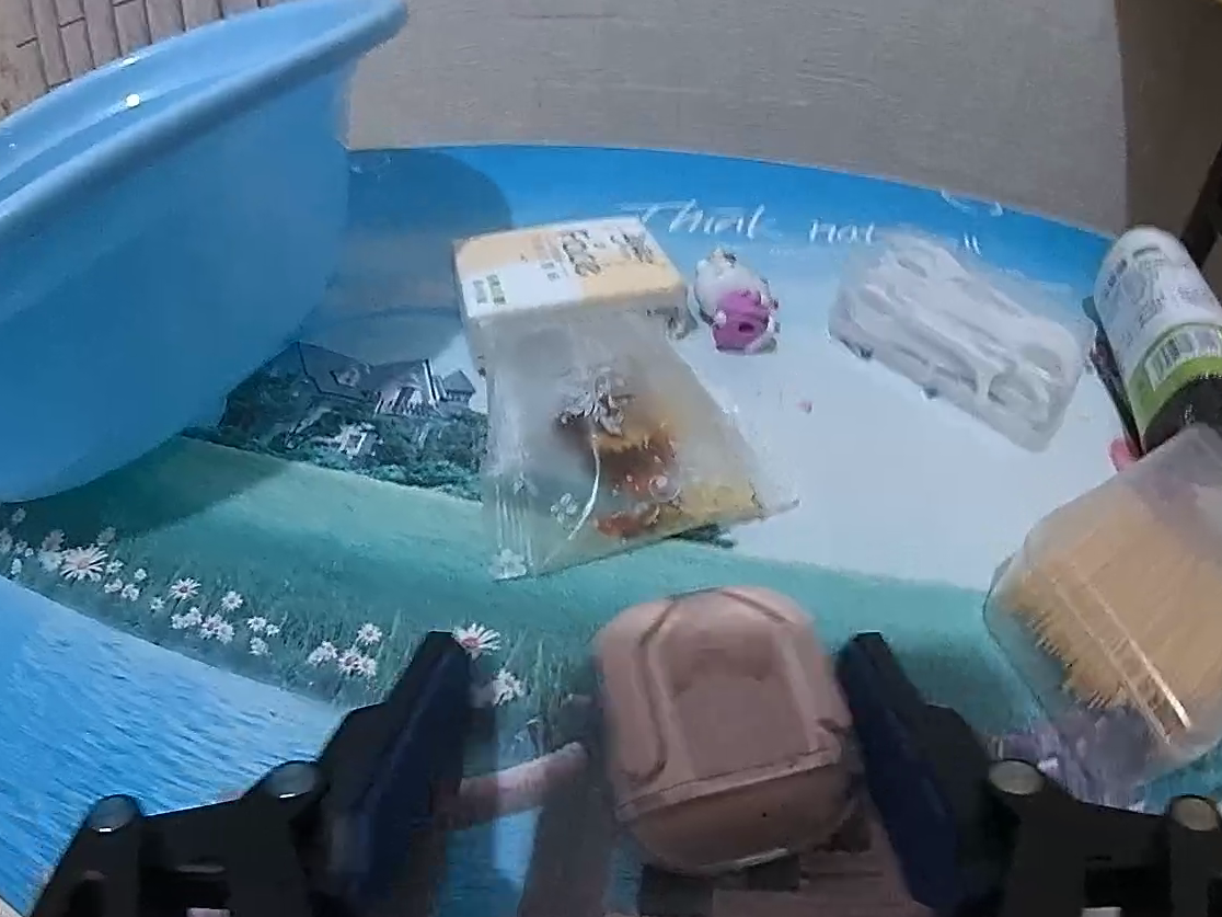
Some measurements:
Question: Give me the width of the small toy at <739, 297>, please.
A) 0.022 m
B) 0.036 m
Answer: A

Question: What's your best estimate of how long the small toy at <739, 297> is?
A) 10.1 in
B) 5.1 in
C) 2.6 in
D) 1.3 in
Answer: D

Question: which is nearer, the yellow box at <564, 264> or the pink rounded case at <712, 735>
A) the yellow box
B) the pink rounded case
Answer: B

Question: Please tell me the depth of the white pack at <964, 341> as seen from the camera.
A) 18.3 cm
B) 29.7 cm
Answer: A

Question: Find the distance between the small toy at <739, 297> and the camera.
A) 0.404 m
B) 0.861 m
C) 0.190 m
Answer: C

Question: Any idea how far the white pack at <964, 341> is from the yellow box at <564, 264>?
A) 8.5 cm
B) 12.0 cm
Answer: B

